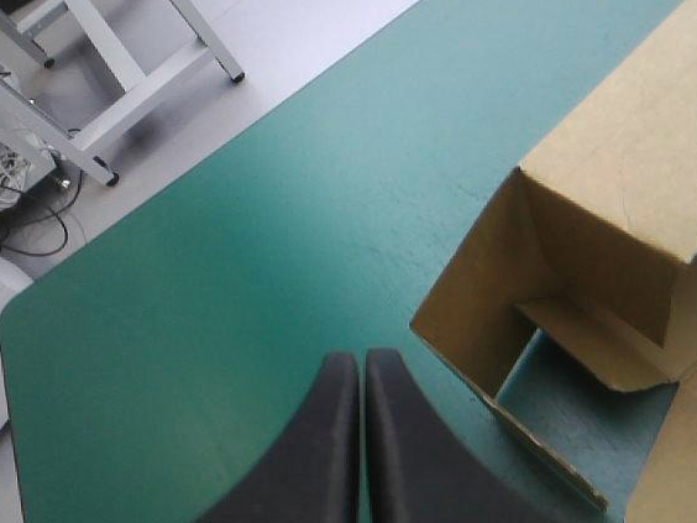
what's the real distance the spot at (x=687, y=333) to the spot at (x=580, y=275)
0.111 m
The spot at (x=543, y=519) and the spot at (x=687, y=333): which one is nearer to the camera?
The spot at (x=543, y=519) is in front.
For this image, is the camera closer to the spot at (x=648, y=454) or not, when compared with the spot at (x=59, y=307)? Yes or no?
yes
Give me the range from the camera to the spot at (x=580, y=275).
I'd estimate 0.382 m.
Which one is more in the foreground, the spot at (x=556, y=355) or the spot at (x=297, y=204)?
Should be the spot at (x=556, y=355).
